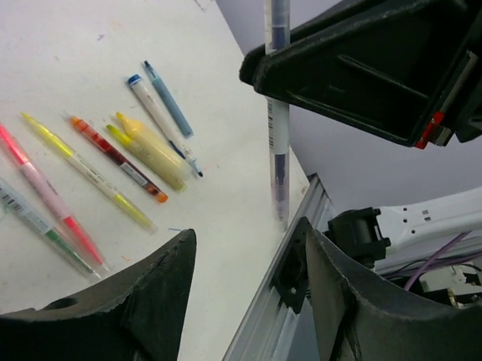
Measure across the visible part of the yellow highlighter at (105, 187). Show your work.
Physical span ~ 14.3 cm
Opposite edges: (22, 113), (153, 229)
Span in the image = sqrt((153 - 22)**2 + (229 - 113)**2) = 175 px
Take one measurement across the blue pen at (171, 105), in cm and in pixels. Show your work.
Physical span ~ 10.5 cm
Opposite edges: (144, 61), (189, 135)
Span in the image = sqrt((189 - 144)**2 + (135 - 61)**2) = 87 px
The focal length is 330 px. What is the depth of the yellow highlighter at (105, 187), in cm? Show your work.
Depth = focal length * physical span / span in the image = 330 * 14.3 / 175 = 27.0 cm
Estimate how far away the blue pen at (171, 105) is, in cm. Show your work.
Depth = focal length * physical span / span in the image = 330 * 10.5 / 87 = 39.8 cm
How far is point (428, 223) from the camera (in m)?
0.452
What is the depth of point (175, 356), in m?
0.117
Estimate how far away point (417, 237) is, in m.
0.452
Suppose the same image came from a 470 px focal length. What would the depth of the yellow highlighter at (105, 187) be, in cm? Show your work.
Depth = focal length * physical span / span in the image = 470 * 14.3 / 175 = 38.4 cm
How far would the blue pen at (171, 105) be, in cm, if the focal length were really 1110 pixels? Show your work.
Depth = focal length * physical span / span in the image = 1110 * 10.5 / 87 = 134.0 cm
